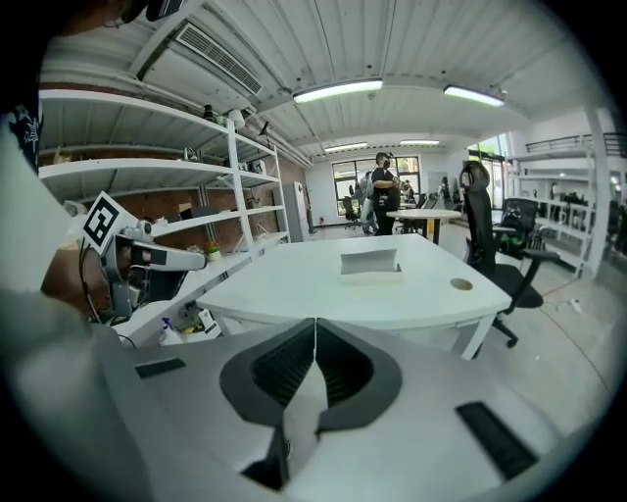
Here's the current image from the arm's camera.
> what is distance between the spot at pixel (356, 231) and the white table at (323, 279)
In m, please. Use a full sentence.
The spot at pixel (356, 231) and the white table at (323, 279) are 4.32 m apart.
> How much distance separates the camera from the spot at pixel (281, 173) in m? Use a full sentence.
Along the camera's viewing axis, the spot at pixel (281, 173) is 3.77 m out.
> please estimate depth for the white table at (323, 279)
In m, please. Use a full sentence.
From where the picture was taken, the white table at (323, 279) is about 0.42 m away.
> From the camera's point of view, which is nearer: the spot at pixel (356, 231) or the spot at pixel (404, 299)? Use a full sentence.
Checking the spot at pixel (356, 231) against the spot at pixel (404, 299), the one with less depth is the spot at pixel (404, 299).
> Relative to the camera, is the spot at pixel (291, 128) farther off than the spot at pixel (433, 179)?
Nope.
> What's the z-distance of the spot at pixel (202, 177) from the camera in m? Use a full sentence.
In camera coordinates, the spot at pixel (202, 177) has a depth of 1.18 m.
